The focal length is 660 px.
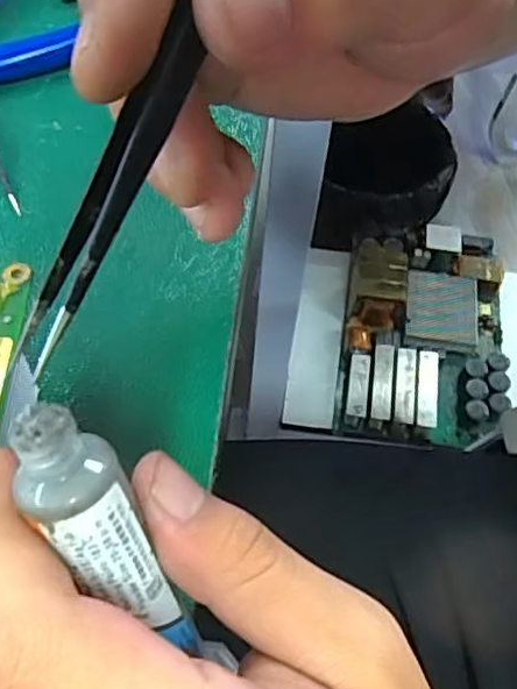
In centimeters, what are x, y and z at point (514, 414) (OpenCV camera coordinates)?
(17.2, 4.9, 44.2)

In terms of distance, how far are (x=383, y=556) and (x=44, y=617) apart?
0.353 metres

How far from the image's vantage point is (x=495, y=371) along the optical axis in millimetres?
859

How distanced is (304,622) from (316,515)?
1.012 feet

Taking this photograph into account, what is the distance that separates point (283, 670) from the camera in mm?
121

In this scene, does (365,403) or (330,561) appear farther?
(365,403)

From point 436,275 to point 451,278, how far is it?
22 millimetres

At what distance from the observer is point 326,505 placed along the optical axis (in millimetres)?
427

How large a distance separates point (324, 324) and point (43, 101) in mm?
671

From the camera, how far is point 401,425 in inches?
32.11

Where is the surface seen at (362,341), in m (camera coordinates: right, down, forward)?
(0.139, 0.000, 0.874)

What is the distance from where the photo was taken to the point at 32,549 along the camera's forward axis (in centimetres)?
10.4

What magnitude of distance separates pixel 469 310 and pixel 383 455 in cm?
52.5

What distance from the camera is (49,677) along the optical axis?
0.091m

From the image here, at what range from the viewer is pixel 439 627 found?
38.9 centimetres

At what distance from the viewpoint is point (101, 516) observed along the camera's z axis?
0.357 feet

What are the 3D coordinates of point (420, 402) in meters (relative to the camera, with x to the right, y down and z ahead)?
(0.204, 0.075, 0.821)

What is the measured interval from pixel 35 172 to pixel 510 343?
837 millimetres

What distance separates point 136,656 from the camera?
0.316ft
